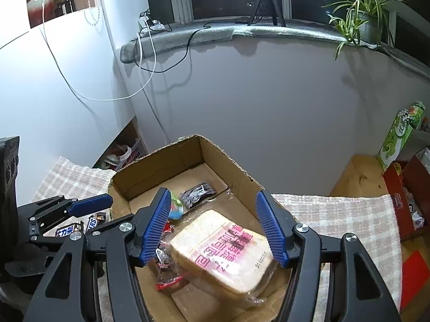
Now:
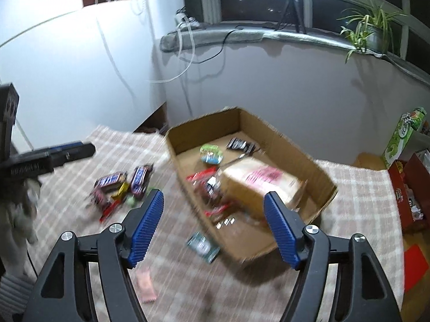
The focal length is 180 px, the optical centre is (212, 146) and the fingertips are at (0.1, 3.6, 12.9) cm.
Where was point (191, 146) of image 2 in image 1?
[146, 188]
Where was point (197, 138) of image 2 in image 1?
[153, 178]
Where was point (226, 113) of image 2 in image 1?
[183, 144]
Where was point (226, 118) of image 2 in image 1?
[184, 149]
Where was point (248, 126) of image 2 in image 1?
[211, 160]
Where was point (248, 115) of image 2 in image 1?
[210, 145]
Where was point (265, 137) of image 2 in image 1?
[233, 178]
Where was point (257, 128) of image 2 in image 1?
[221, 164]
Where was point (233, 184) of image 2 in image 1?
[183, 261]
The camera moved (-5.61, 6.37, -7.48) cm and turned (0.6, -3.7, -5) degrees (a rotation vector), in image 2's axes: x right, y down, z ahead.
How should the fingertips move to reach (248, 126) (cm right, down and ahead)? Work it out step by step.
In image 1: (211, 160)
Lens distortion: small
With the camera's turn undone = (211, 160) rotated by (-0.6, 3.7, 5) degrees = (221, 162)
Parallax in y = 162 - 126 = 36 px
Pixels from centre = 162 - 146 = 16 px
Depth = (focal length × move down - pixels from centre × move ahead) / parallax = (180 × 6.37 - 16 × (-7.48)) / 36 = (1146.6 - (-119.68)) / 36 = 1266.28 / 36 = 35.2 cm
Right of the camera ≈ 7.2 cm
Down from the camera ≈ -4.0 cm
Offset = (right, down, depth) - fingertips = (7.2, -4.0, 35.2) - (0.1, 3.6, 12.9) = (7.1, -7.6, 22.3) cm
Between the fingers? no
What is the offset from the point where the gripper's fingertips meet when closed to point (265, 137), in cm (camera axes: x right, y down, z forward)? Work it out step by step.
In image 1: (233, 178)
Lens distortion: small
With the camera's turn undone = (233, 178) rotated by (-0.6, 3.7, 5) degrees = (242, 182)
Parallax in y = 182 - 137 = 45 px
Pixels from centre = 182 - 146 = 36 px
Depth = (focal length × move down - pixels from centre × move ahead) / parallax = (180 × 6.37 - 36 × (-7.48)) / 45 = (1146.6 - (-269.28)) / 45 = 1415.88 / 45 = 31.5 cm
Right of the camera ≈ 9.7 cm
Down from the camera ≈ -1.7 cm
Offset = (right, down, depth) - fingertips = (9.7, -1.7, 31.5) - (0.1, 3.6, 12.9) = (9.6, -5.3, 18.6) cm
Between the fingers? no
